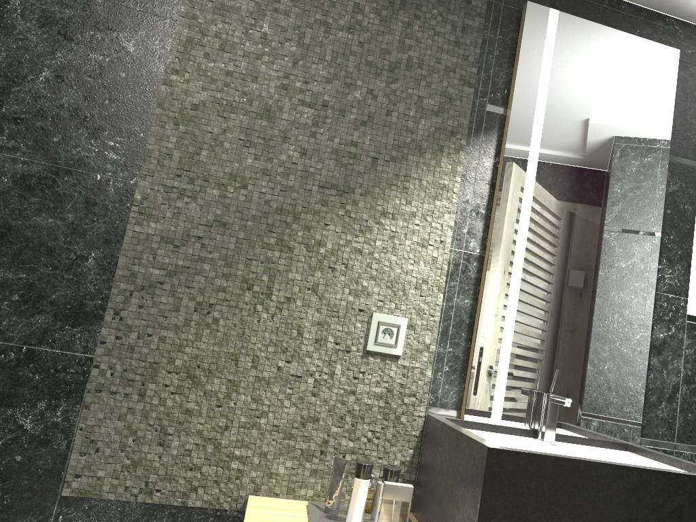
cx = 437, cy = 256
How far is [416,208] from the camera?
2.10 meters

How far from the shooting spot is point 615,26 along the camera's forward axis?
7.93ft

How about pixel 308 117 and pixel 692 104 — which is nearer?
pixel 308 117

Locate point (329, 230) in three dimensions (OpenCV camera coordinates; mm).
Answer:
(-366, -90, 2016)

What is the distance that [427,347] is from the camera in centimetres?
205

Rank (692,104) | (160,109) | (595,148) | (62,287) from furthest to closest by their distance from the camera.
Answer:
(692,104), (595,148), (160,109), (62,287)

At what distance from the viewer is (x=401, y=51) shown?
7.10 feet

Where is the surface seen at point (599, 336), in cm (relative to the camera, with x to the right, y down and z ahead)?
(60, 29, 217)

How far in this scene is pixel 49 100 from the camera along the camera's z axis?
185 cm

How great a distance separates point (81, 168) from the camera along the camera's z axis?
1846 millimetres

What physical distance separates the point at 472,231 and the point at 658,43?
1.12 meters

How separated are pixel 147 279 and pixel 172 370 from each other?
0.29 meters

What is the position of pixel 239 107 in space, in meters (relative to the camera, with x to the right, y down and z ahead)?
(-0.66, -0.50, 1.99)

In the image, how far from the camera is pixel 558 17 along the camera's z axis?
2.30 m

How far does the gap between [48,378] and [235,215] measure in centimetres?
72

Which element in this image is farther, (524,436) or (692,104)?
(692,104)

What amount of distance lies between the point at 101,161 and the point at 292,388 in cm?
93

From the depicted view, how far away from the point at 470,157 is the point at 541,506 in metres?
1.23

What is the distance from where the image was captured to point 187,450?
1.82 m

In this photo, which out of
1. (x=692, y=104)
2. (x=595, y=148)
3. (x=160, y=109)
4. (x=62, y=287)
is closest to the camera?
(x=62, y=287)

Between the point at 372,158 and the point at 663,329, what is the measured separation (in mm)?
1287

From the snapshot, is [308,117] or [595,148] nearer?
[308,117]

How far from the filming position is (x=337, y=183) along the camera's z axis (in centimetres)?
204
